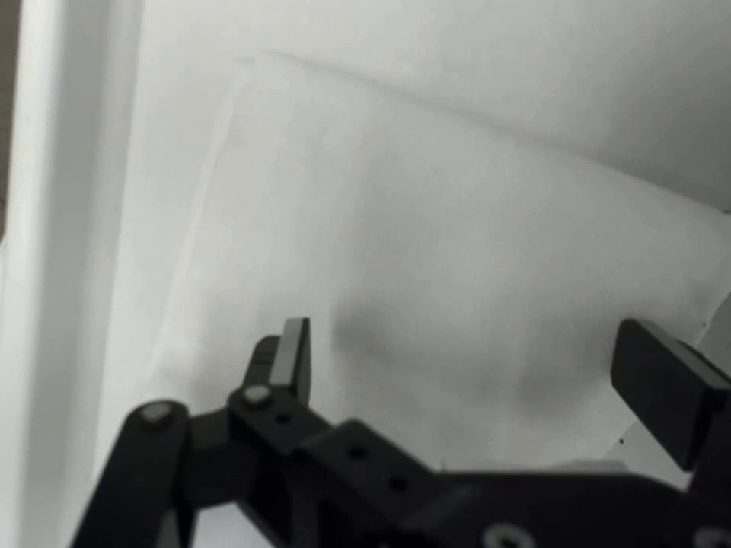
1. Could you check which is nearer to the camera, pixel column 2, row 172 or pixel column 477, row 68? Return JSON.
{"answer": "pixel column 477, row 68"}
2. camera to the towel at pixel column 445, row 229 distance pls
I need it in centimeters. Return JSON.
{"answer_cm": 16.7}
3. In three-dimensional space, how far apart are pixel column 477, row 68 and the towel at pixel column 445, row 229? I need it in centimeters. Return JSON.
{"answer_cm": 5.9}
